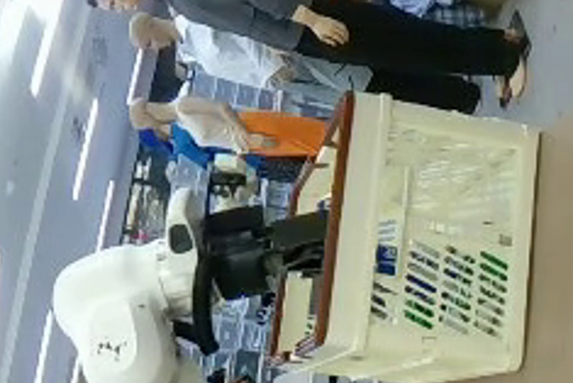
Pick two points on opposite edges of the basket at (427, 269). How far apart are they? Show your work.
True size ≈ 19.9 cm
Opposite edges: (330, 231), (528, 261)
Size in the image = √((528 - 330)² + (261 - 231)²) = 200 px
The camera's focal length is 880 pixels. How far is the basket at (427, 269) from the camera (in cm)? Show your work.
Distance = focal length · true size / size in the image = 880 · 19.9 / 200 = 87.6 cm
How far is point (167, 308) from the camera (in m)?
0.873
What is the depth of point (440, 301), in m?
0.827
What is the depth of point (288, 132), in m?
4.482
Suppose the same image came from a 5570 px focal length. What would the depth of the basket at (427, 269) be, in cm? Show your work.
Distance = focal length · true size / size in the image = 5570 · 19.9 / 200 = 554.2 cm
